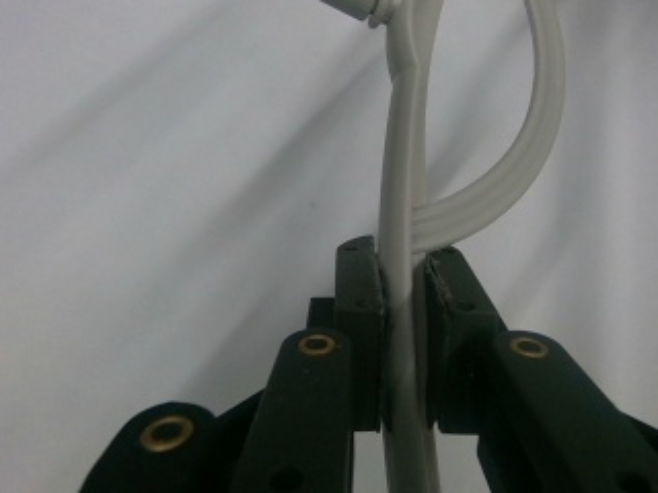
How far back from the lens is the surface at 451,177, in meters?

The camera sees the surface at 451,177 at a depth of 0.179 m.

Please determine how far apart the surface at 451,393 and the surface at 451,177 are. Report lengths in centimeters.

distance from the surface at 451,393 to the surface at 451,177 is roughly 11.9 cm

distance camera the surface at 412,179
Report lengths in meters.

The surface at 412,179 is at a depth of 0.097 m.

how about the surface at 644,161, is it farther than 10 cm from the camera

yes

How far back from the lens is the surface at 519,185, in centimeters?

The distance from the camera to the surface at 519,185 is 10.1 cm.

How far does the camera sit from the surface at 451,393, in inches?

The camera is separated from the surface at 451,393 by 3.0 in.

